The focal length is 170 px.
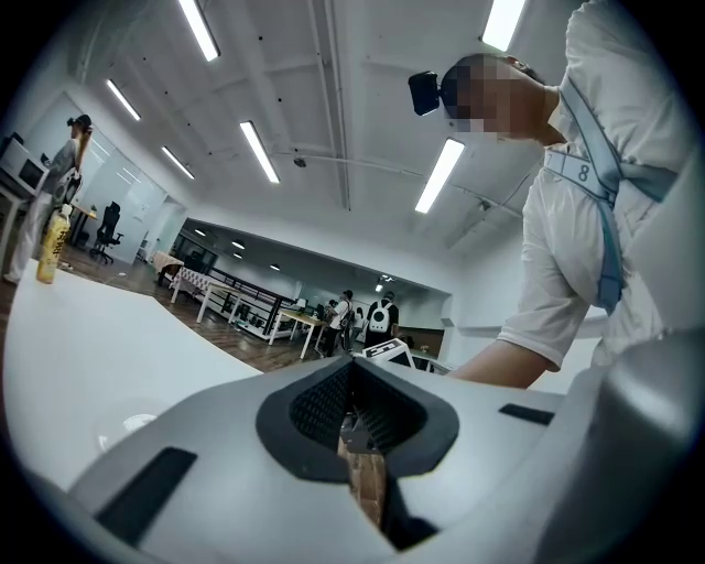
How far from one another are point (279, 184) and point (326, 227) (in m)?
1.585

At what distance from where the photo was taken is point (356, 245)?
340.0cm

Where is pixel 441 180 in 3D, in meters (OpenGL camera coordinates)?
(0.991, 1.129, -1.565)

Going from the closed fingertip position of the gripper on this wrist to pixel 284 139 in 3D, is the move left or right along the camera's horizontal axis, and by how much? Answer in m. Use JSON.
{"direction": "left", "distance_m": 1.195}

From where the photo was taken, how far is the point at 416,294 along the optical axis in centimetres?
539.1

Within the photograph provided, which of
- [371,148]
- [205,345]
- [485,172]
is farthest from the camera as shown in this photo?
[371,148]

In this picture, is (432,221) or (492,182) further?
(432,221)

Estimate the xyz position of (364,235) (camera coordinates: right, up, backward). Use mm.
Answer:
(248, 973, -3447)

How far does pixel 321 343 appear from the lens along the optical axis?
13.483 feet

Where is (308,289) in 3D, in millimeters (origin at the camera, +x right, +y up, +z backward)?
(-1310, -247, -4934)

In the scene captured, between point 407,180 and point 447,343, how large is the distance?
3011mm

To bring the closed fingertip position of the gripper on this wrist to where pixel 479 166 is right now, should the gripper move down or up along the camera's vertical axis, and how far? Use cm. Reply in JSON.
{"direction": "up", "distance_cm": 152.6}

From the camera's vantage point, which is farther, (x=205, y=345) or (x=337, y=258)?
(x=337, y=258)

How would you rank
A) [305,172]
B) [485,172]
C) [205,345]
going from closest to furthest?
[205,345] < [485,172] < [305,172]

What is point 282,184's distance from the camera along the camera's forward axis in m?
3.381

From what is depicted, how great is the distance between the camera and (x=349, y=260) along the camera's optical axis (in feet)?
10.915

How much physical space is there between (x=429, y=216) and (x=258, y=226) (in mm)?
3797

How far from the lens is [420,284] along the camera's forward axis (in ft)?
10.374

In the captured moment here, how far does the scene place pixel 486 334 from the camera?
6.797 ft

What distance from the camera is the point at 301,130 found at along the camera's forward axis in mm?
2081

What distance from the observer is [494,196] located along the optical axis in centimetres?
184.8

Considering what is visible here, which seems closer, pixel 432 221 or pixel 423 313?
pixel 432 221

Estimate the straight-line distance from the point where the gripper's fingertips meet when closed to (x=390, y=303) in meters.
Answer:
2.841

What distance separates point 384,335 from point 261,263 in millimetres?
4548

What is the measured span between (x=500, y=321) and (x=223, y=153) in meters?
6.176

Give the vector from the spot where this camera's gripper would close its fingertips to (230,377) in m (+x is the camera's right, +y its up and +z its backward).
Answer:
(-0.344, -0.214, -0.253)

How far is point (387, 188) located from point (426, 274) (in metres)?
1.808
